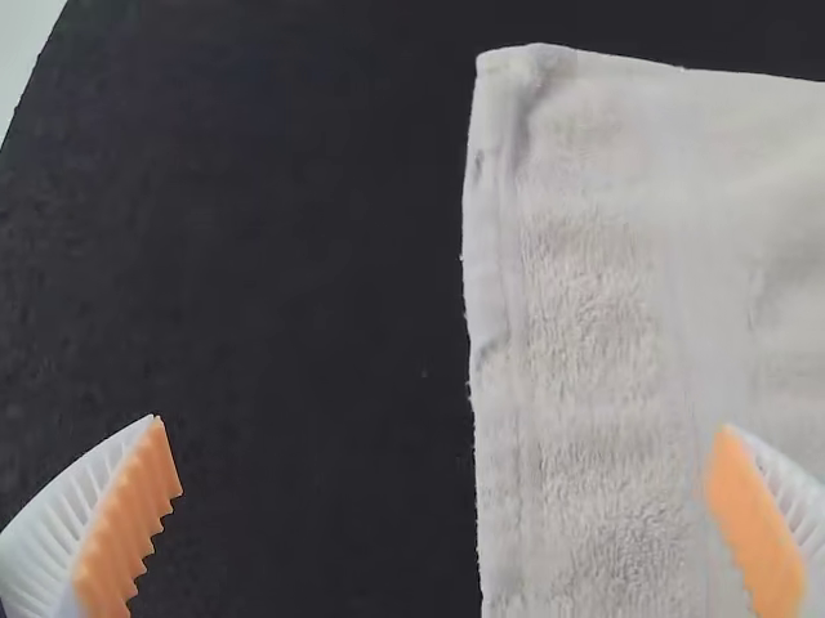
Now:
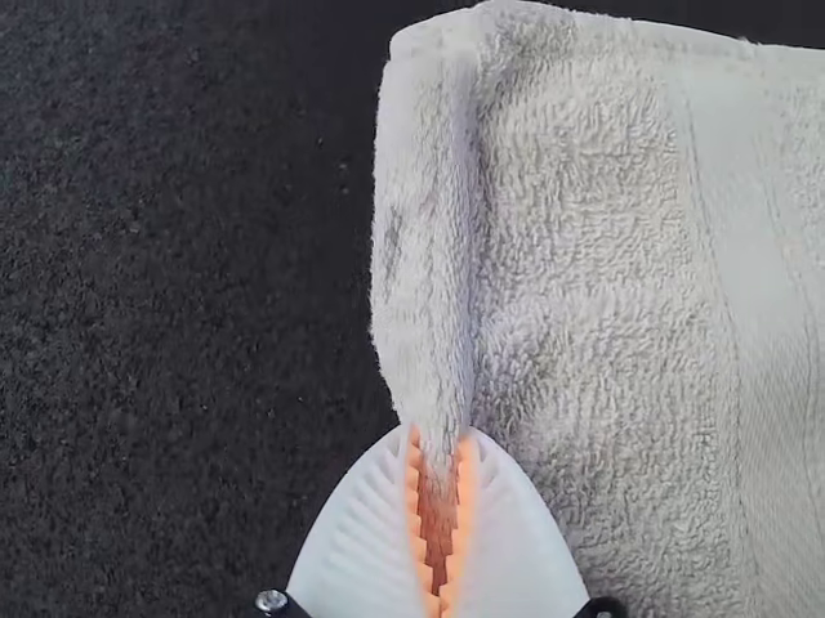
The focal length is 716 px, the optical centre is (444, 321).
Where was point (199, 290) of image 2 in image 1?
[368, 163]
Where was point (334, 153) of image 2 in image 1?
[444, 104]
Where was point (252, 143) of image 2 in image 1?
[397, 94]
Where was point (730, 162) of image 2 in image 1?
[660, 128]
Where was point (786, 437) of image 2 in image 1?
[678, 263]
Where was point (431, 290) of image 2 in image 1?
[493, 171]
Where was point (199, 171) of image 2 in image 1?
[367, 105]
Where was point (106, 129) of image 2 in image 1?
[303, 76]
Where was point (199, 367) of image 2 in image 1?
[368, 199]
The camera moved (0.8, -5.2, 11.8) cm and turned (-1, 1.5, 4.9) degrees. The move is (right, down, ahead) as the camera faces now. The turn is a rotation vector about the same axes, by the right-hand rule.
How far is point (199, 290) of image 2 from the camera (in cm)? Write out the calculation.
In image 1: (368, 163)
Lens distortion: too large to triangulate
Depth by eye ≈ 12.8 cm
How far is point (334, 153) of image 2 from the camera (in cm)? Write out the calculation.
In image 1: (444, 104)
Lens distortion: too large to triangulate
Depth by eye ≈ 13.9 cm
